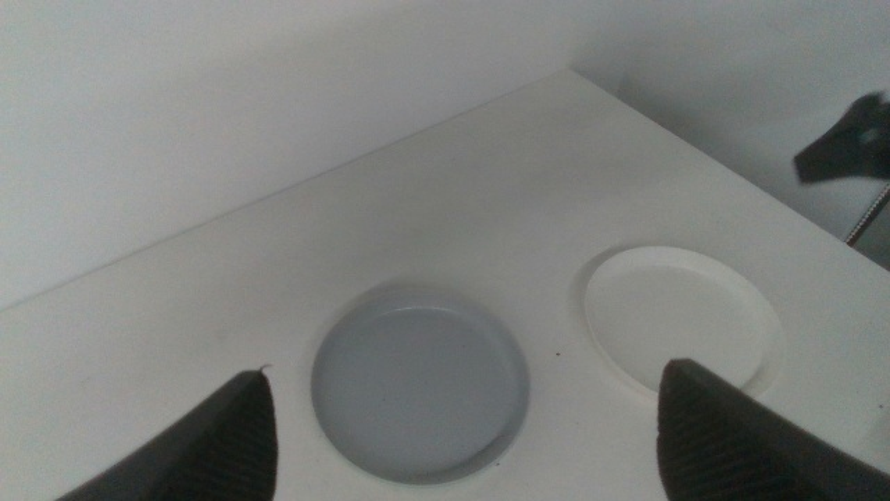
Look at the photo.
Looking down the gripper's axis, the fingertips are behind the grey bowl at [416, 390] by 14.4 in.
The left-right offset of the grey bowl with respect to the end effector is 1.1 in left.
